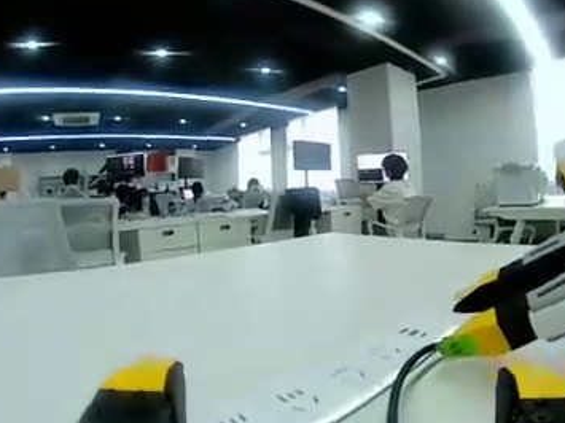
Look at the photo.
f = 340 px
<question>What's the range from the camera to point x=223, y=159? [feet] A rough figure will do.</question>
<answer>The distance between the lens and point x=223, y=159 is 23 feet.</answer>
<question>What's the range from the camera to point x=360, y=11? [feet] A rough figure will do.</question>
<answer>The z-distance from the camera to point x=360, y=11 is 11 feet.</answer>
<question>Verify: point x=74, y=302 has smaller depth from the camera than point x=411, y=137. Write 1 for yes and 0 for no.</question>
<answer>1</answer>
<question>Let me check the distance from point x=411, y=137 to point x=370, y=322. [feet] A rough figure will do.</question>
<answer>In the real scene, point x=411, y=137 and point x=370, y=322 are separated by 15 feet, point to point.</answer>
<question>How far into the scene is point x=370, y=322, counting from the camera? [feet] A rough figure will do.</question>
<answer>The range from the camera to point x=370, y=322 is 1 foot.</answer>
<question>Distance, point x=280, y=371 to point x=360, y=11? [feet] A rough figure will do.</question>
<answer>Measured in 3D, the distance from point x=280, y=371 to point x=360, y=11 is 13 feet.</answer>
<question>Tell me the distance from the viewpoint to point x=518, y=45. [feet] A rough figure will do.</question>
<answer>The distance from the camera to point x=518, y=45 is 11 feet.</answer>
